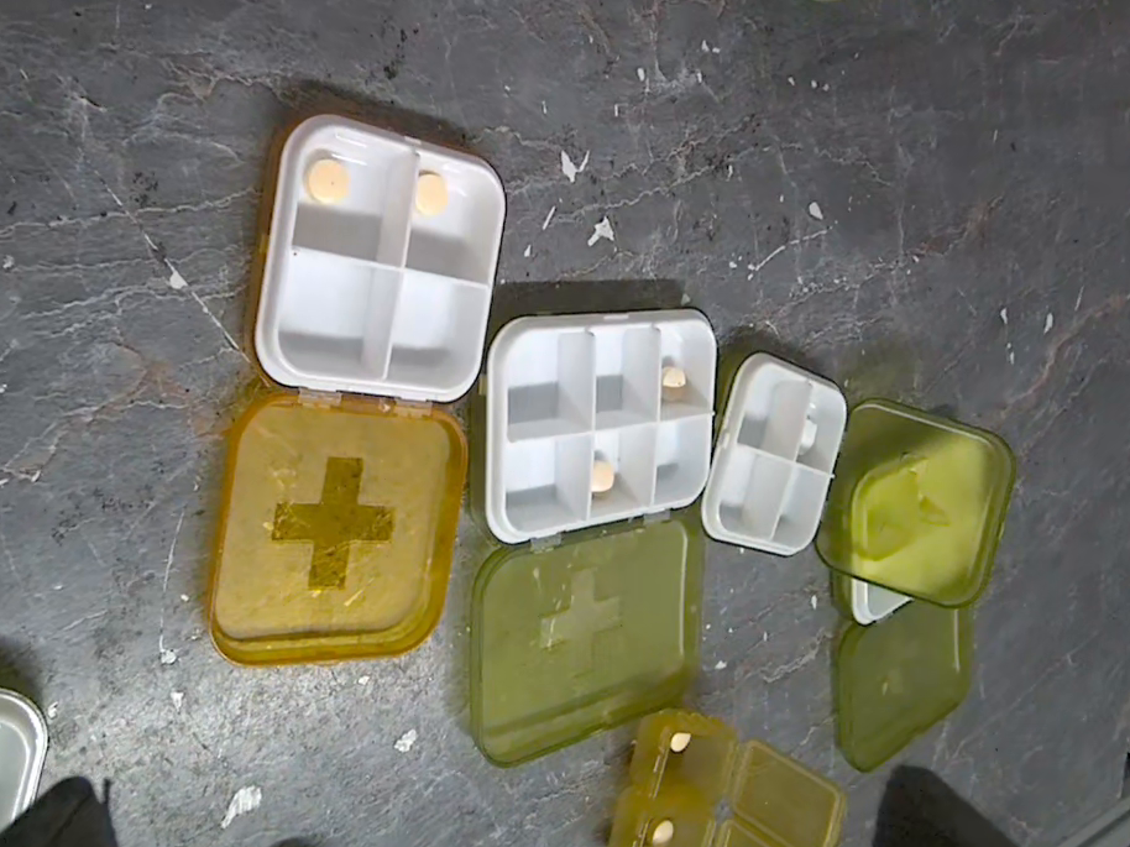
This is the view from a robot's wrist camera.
Width across the white tray at 375,297, please. Reply in plain English.
Answer:
Just about 6.4 centimetres.
